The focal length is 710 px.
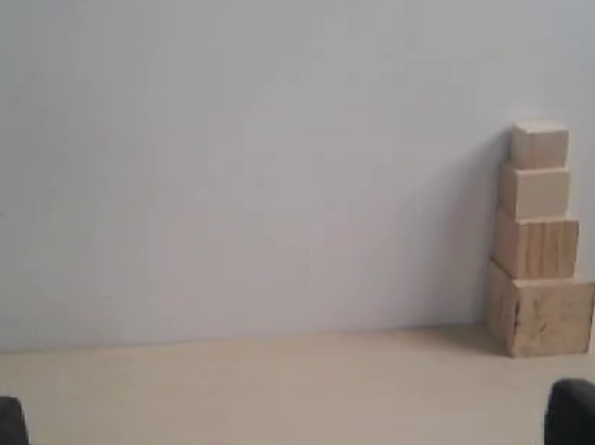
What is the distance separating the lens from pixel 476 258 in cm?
76.8

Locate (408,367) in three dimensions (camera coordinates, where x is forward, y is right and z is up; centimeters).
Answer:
(71.6, 11.1, -14.5)

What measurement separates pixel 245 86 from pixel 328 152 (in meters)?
0.105

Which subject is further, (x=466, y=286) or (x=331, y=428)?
(x=466, y=286)

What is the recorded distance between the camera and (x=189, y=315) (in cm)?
77.0

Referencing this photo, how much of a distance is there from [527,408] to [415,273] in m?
0.184

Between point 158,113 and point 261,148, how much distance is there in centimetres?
10.5

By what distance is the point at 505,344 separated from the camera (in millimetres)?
738

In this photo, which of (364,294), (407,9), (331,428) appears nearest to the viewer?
(331,428)

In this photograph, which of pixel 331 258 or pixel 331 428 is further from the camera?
pixel 331 258

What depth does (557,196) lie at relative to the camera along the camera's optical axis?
69.2 cm

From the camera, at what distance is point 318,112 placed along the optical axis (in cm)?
70.0

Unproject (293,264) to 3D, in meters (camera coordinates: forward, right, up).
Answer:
(0.756, -0.004, -0.045)

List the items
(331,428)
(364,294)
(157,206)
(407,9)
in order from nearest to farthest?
(331,428), (407,9), (157,206), (364,294)

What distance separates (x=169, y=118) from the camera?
2.270 feet

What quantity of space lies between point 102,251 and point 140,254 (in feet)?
0.127

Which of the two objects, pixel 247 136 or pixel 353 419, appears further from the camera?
pixel 247 136

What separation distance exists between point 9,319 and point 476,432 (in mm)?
488

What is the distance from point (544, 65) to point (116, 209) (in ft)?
1.447

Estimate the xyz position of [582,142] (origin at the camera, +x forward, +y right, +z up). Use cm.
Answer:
(73.0, 28.4, 7.9)

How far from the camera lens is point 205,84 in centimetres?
68.3

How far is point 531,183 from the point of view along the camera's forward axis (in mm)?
687

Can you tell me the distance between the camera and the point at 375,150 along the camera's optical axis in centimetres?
71.8
